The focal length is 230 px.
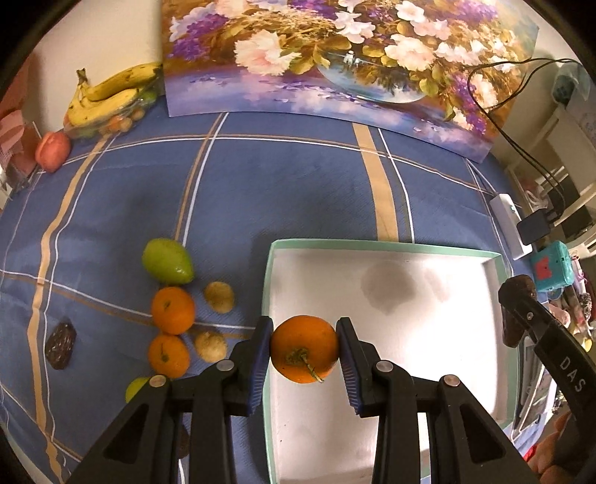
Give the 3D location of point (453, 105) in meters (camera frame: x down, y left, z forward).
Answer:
(-0.257, -0.249, 0.246)

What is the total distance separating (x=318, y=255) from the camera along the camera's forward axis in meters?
0.200

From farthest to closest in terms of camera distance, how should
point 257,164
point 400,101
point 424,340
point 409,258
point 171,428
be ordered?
point 400,101, point 257,164, point 409,258, point 424,340, point 171,428

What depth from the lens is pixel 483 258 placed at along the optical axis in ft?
0.746

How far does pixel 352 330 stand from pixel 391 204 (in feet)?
0.616

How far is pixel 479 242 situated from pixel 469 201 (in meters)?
0.075

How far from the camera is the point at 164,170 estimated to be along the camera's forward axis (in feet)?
0.729

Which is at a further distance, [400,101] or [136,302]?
[400,101]

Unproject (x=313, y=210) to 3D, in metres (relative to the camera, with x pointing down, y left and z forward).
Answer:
(-0.051, -0.012, 0.224)

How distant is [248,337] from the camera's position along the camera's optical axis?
0.177 m

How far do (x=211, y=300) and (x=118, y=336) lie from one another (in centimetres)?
10.9

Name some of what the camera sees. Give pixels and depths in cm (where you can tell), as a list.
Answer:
- white tray [387, 245]: 19.7 cm
- green mango [168, 261]: 16.0 cm
- peach [53, 151]
- flower painting [335, 56]

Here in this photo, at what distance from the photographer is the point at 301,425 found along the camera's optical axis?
6.05 inches

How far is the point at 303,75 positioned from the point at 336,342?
0.323 m

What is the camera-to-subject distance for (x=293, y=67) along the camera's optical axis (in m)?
0.225

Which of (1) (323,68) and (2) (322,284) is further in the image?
(1) (323,68)

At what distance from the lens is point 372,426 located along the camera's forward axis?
0.519ft

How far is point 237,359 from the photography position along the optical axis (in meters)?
0.079
